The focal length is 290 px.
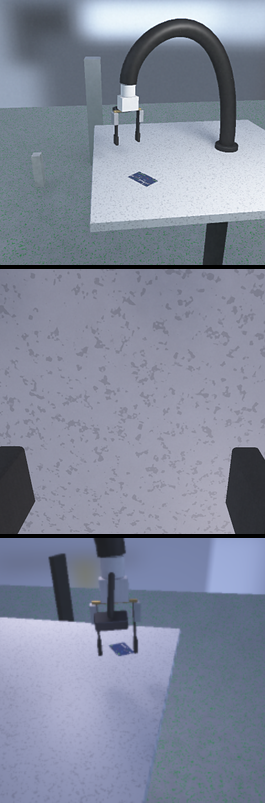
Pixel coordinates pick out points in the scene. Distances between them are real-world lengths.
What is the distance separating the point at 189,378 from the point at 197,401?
0.60 inches

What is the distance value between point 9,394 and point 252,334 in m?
0.143

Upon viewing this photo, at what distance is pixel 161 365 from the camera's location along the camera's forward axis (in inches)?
6.30

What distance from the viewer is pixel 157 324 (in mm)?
152

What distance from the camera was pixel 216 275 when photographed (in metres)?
0.141

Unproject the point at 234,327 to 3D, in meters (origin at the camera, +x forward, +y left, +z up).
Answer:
(0.149, -0.054, 0.039)

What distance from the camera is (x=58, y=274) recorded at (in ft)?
0.486

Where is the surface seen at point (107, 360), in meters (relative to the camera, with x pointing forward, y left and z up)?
(0.162, 0.014, 0.023)

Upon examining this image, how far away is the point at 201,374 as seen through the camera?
15.9 centimetres

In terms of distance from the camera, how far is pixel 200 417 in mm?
169

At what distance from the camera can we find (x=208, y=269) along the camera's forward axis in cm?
14.0

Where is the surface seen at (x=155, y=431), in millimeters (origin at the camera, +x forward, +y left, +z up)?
(175, -14, -18)

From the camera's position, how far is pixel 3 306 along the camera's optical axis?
157 mm

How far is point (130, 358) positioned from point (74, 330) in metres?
0.034

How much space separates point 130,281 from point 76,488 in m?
0.134

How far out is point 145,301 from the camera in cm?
14.9
